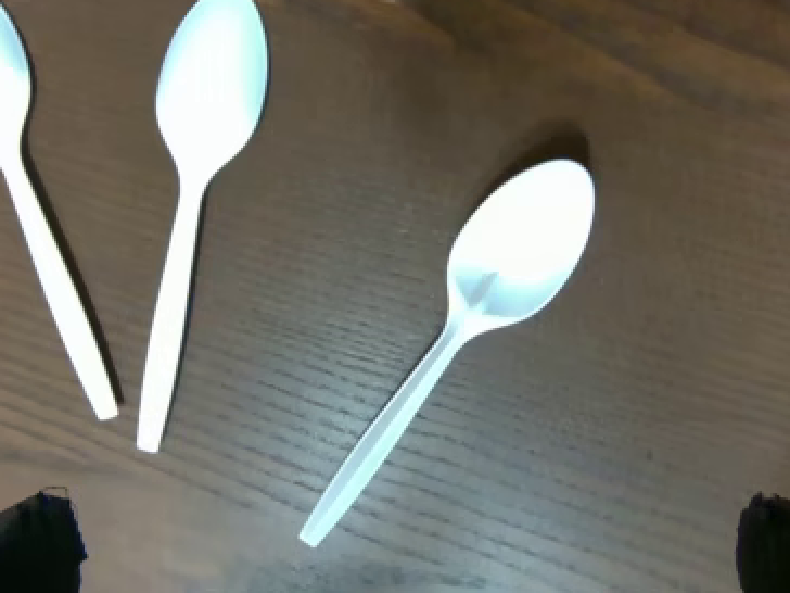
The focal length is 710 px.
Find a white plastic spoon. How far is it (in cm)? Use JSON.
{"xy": [521, 240], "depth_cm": 22.8}
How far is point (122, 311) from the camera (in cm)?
25.9
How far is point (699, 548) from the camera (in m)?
0.250
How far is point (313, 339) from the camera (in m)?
0.253
